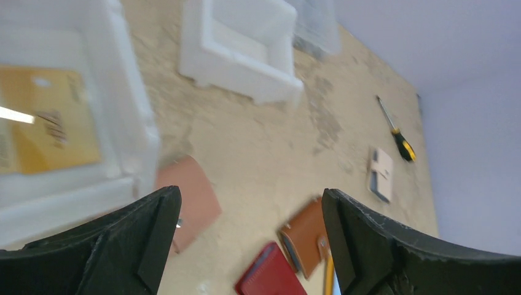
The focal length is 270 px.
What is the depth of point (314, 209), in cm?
40.0
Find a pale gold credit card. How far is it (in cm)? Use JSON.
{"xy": [51, 144], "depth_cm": 21.7}
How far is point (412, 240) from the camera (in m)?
0.075
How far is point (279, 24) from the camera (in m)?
0.379
